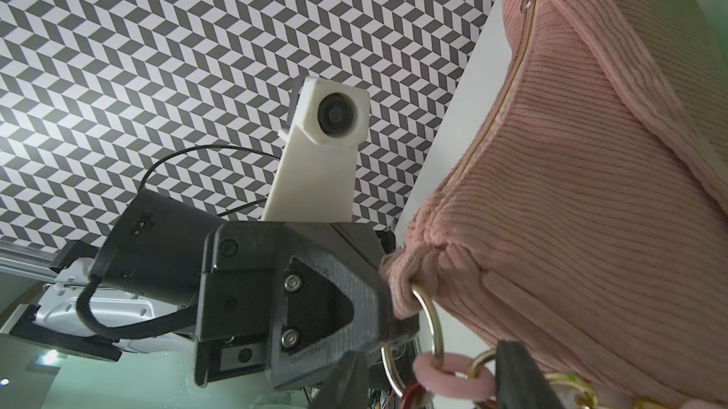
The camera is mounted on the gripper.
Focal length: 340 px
How far apart are the fingertips and the pink link at (453, 378) (meters)?
Answer: 0.016 m
Report the depth value at the red clasp at (408, 405). Give it in meters.
Answer: 0.071 m
How far sideways must you move the gripper to be aligned with the red clasp at (408, 405) (meters)?
Answer: 0.003 m left
